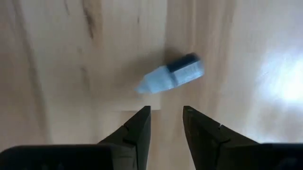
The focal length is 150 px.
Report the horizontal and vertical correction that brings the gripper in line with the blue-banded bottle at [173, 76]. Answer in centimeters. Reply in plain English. 0.2 cm right and 2.5 cm up to line up with the blue-banded bottle at [173, 76].
